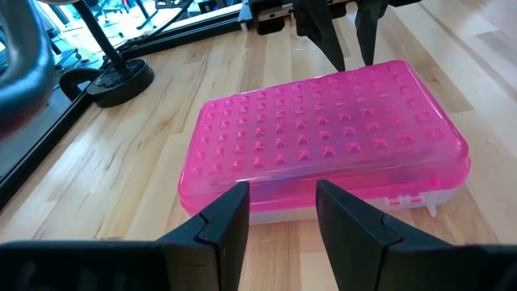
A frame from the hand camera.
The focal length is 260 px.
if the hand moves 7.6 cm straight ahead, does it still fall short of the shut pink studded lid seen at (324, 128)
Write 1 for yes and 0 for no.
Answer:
1
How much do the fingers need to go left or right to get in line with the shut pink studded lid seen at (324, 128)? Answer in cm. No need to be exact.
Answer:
I'd say 4 cm to the right.
